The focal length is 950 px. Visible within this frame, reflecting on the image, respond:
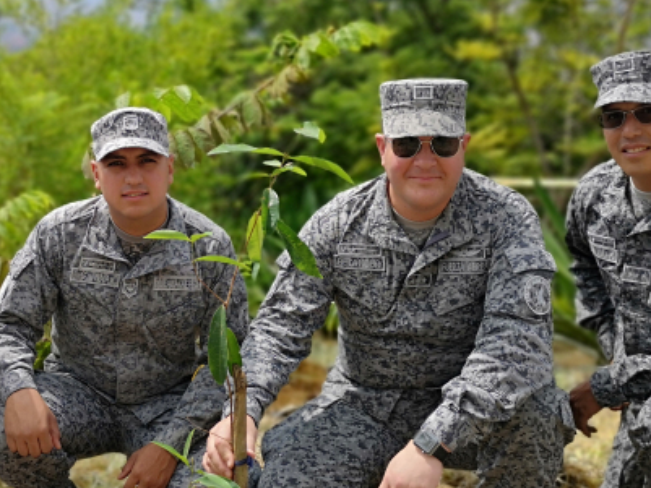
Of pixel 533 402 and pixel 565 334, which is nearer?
pixel 533 402

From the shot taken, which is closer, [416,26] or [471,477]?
[471,477]

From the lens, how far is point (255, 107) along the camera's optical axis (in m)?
3.07

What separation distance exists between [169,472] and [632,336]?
4.40 feet

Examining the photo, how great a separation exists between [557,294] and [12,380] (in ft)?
11.0

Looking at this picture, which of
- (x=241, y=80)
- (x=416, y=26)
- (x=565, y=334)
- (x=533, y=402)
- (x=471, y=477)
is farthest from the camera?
(x=416, y=26)

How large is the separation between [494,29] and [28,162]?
14.9ft

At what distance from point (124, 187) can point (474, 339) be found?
1013mm

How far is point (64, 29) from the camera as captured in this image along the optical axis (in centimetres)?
498

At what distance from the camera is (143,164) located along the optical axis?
246 cm

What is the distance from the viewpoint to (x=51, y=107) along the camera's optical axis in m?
3.98

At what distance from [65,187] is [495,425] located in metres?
2.64

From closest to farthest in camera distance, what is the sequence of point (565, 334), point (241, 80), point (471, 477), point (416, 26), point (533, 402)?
point (533, 402), point (471, 477), point (565, 334), point (241, 80), point (416, 26)

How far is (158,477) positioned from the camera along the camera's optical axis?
7.83 feet

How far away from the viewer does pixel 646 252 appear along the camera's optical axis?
2715 millimetres

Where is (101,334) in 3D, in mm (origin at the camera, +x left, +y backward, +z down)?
(626, -2611, 255)

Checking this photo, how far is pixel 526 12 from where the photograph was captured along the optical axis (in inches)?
296

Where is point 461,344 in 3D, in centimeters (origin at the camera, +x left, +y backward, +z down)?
(-36, -261, 27)

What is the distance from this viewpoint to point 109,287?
255cm

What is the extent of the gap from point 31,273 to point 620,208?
1646mm

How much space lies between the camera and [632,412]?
8.76 feet

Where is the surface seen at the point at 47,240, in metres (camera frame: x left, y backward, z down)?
(0.76, -2.55, -0.01)

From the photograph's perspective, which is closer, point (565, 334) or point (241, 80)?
point (565, 334)
